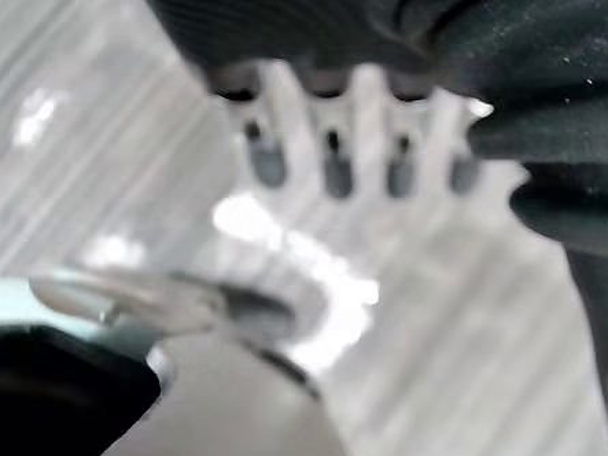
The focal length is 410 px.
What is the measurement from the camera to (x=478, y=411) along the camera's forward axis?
0.593 meters

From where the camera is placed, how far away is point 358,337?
592 millimetres

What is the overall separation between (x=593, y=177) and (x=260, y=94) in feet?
0.311

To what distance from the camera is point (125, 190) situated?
0.583m

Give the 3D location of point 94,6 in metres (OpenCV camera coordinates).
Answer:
(-0.257, -0.272, 0.589)

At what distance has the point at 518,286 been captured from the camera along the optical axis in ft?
1.976

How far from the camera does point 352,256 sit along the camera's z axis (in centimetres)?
59.2

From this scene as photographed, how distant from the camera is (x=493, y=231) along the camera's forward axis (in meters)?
0.601

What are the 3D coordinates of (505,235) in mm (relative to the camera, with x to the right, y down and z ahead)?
(305, 11, 602)

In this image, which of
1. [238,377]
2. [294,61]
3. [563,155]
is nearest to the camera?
[563,155]

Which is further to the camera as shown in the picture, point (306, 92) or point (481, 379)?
point (481, 379)

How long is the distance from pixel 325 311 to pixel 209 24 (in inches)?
20.59

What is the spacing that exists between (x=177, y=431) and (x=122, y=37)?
565mm

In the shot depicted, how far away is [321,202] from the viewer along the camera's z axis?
0.590 m

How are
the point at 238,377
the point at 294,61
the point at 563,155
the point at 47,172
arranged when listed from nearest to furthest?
1. the point at 563,155
2. the point at 294,61
3. the point at 238,377
4. the point at 47,172

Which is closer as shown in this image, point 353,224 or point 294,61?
point 294,61

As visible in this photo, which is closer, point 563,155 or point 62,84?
point 563,155

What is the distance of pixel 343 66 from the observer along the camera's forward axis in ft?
0.335

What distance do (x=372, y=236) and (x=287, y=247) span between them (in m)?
0.122

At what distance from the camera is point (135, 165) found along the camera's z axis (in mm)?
584

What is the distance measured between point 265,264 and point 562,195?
1.747ft

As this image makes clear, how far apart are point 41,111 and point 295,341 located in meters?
0.437

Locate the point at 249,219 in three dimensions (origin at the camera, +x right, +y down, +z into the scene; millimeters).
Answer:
(-73, -10, 586)
